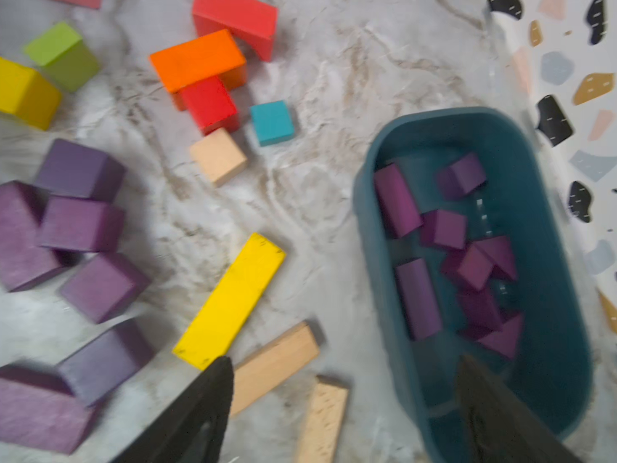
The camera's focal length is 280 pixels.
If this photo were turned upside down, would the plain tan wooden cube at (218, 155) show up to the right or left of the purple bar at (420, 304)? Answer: right
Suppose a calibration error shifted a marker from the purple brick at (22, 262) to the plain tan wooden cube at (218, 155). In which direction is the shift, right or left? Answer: right
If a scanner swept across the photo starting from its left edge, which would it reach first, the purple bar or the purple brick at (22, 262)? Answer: the purple brick
